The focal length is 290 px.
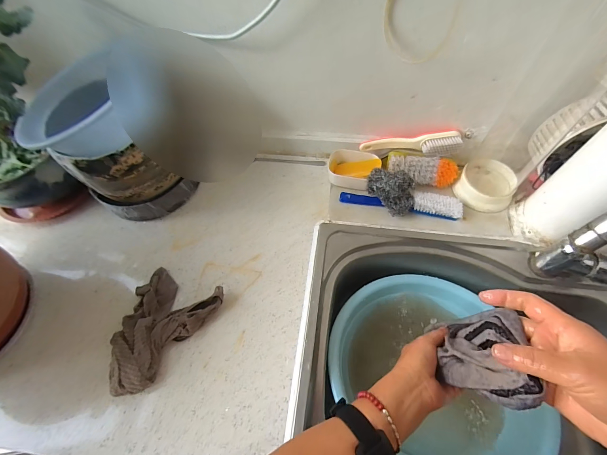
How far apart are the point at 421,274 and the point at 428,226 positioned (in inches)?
4.19

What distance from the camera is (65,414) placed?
43.5 cm

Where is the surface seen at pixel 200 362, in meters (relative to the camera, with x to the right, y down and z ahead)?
(-0.163, 0.214, 0.462)

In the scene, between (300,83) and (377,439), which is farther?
(300,83)

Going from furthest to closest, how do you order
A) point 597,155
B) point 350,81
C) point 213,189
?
point 213,189, point 350,81, point 597,155

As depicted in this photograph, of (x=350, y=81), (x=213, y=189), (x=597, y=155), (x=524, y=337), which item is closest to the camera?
(x=524, y=337)

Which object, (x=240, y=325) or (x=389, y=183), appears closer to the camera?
(x=240, y=325)

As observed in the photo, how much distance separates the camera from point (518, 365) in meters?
0.24

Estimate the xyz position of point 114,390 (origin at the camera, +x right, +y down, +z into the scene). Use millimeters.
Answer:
(-278, 239, 429)

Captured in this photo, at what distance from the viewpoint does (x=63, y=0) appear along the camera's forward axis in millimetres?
530

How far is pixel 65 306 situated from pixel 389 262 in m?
0.60

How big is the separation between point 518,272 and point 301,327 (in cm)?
39.9

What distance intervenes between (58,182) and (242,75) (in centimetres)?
42.4

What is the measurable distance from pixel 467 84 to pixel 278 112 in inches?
13.86

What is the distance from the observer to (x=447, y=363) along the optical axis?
0.36 metres

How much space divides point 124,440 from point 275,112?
0.61 metres

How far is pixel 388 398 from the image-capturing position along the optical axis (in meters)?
0.32

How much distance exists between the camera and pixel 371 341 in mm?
586

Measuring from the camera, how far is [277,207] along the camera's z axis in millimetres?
610

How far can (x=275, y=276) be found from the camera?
529 millimetres

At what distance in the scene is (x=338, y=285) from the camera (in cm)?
53.9

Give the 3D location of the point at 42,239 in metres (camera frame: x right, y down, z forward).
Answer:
(-0.539, 0.026, 0.603)

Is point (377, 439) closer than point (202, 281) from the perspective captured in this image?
Yes
